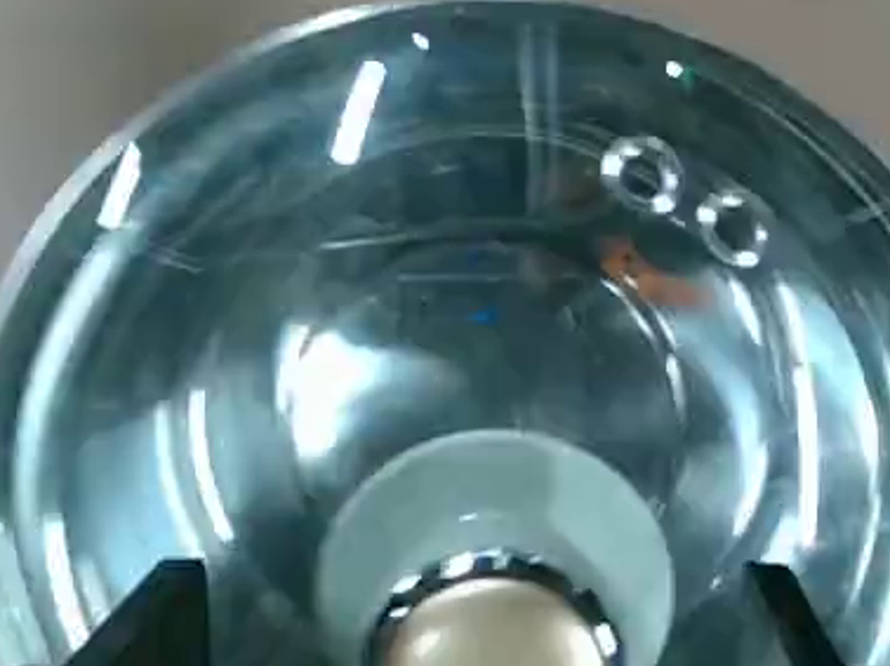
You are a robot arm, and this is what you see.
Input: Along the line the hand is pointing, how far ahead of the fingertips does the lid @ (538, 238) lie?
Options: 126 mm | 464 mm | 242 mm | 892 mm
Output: 126 mm
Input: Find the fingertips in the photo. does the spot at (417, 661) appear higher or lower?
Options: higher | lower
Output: lower
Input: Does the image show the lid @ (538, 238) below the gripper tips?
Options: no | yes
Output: no
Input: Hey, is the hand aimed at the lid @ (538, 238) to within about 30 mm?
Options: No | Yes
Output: No
